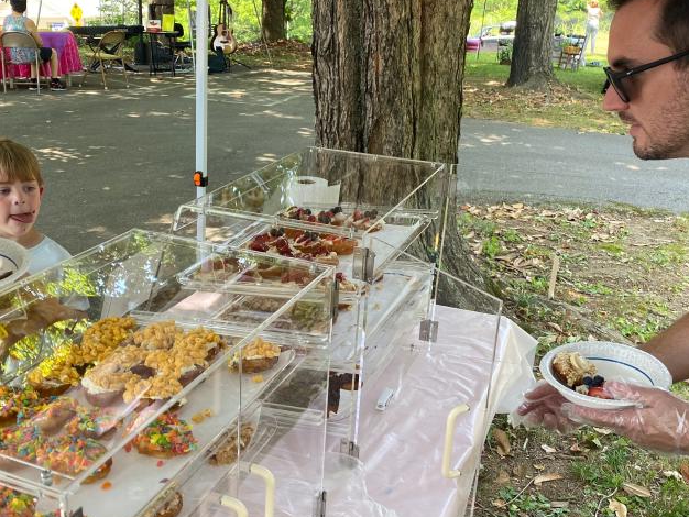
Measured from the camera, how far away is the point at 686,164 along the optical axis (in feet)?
31.7

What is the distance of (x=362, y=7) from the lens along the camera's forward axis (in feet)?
11.8

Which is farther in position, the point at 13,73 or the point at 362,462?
the point at 13,73

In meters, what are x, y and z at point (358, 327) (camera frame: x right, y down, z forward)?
(0.04, 0.18, 1.95)

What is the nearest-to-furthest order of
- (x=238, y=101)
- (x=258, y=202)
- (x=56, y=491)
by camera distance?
(x=56, y=491)
(x=258, y=202)
(x=238, y=101)

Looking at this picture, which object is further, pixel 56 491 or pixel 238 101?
pixel 238 101

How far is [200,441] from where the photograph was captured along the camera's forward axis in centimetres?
140

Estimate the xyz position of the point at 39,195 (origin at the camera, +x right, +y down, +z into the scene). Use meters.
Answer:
(-1.20, -0.25, 2.83)

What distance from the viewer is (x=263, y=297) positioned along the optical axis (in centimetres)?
187

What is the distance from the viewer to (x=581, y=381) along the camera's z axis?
5.73 feet

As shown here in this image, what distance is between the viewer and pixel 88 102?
10932mm

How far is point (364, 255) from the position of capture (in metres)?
2.16

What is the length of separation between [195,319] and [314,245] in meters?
0.55

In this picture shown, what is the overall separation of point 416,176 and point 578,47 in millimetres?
20513

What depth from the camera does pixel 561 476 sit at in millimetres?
3494

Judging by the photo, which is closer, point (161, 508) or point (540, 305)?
point (161, 508)

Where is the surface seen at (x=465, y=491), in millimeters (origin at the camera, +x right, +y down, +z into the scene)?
(332, 645, 2034)

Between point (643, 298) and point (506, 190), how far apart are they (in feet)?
9.07

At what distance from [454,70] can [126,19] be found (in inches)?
904

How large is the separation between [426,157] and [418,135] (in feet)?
0.54

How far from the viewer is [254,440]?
5.19 ft

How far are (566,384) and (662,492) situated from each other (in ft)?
6.85

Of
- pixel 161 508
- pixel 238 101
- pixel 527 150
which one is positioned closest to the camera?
pixel 161 508
